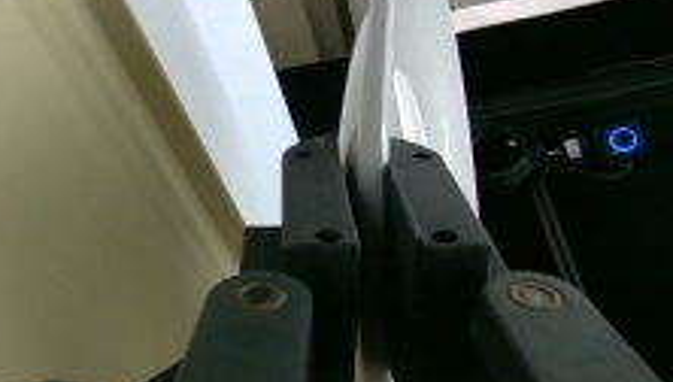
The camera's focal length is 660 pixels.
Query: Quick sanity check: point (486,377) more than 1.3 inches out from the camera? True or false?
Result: True.
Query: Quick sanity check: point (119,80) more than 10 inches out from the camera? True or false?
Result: False.
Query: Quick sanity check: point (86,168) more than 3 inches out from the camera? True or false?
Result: True.
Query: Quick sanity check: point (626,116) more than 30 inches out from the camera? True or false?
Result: True.
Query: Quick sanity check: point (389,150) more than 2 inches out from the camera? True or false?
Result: True.
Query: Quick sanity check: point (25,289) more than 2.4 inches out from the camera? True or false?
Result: True.
